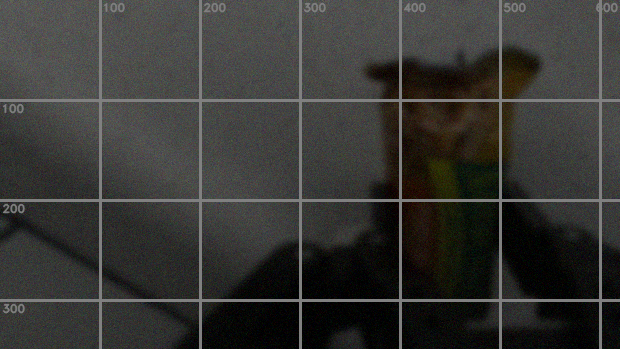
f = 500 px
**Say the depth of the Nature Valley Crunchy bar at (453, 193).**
Approx. 5.9 inches.

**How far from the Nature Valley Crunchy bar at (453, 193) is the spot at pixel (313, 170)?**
Approx. 3.8 inches.

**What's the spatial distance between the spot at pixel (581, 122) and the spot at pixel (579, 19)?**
Approx. 1.8 inches.

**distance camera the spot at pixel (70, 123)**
Approx. 9.8 inches.

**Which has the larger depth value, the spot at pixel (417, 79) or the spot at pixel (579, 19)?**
The spot at pixel (579, 19).

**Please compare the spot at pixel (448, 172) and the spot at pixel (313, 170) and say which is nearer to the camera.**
The spot at pixel (448, 172).

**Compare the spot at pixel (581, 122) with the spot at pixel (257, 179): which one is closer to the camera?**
The spot at pixel (581, 122).

